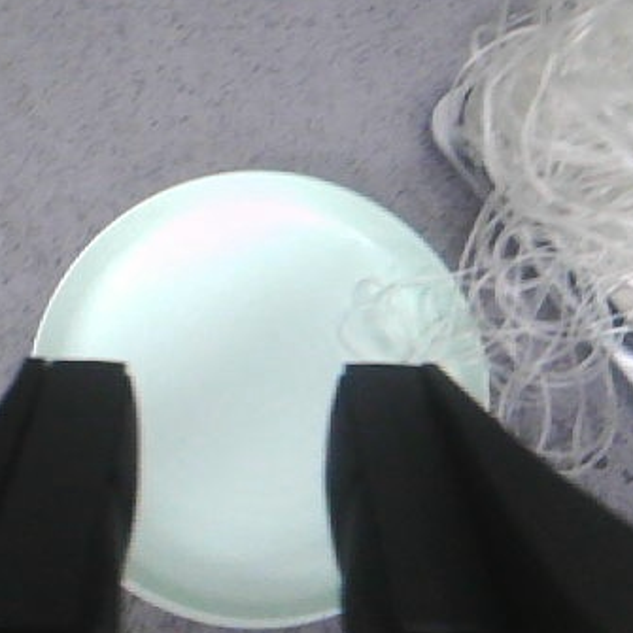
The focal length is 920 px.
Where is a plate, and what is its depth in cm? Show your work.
Pixel: (220, 288)
Opposite edges: (147, 599), (282, 172)
Size in pixels = sqrt((282 - 147)**2 + (599 - 172)**2) = 448 px
Actual size ~ 18.0 cm
Depth = focal length * actual size / size in pixels = 920 * 18.0 / 448 = 37.0 cm
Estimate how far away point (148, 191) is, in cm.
43.0
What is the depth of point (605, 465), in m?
0.371
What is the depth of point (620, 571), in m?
0.074
